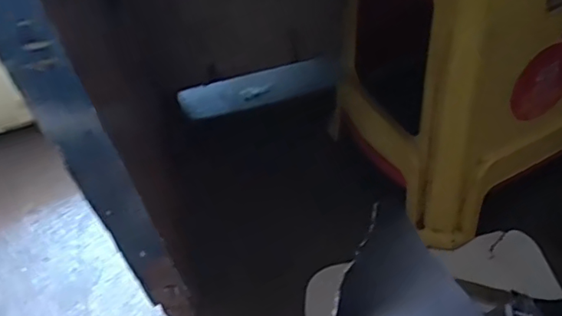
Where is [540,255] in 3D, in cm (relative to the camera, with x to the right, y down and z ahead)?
(40.2, 15.3, 81.5)

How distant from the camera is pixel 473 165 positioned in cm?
76.5

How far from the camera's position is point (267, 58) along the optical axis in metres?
1.101

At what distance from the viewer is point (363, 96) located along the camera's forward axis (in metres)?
0.870

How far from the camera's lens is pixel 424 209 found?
83.4 centimetres

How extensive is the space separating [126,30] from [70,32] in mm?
77

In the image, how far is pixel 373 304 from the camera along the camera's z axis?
330 millimetres

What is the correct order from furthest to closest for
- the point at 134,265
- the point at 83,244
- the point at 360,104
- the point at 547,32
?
the point at 83,244, the point at 360,104, the point at 134,265, the point at 547,32

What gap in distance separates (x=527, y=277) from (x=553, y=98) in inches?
10.89

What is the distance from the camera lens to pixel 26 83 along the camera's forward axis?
539mm

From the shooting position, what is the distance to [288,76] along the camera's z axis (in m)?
1.182

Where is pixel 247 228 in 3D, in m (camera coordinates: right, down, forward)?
(-0.051, 0.121, 0.996)

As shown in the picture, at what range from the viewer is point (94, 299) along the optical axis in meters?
0.895

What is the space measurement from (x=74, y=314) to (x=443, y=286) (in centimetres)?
69.6

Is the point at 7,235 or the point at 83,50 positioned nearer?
the point at 83,50

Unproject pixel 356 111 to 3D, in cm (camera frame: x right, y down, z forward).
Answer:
(12.1, -7.3, 88.2)

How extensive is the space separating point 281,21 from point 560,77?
50.8cm

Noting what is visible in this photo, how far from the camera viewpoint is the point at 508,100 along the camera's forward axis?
70.9cm

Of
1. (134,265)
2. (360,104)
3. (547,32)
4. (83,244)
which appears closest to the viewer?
(547,32)

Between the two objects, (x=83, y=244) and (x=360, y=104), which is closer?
(x=360, y=104)

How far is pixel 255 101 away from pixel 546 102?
0.582 meters

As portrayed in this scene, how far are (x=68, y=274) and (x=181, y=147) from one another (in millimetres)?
250
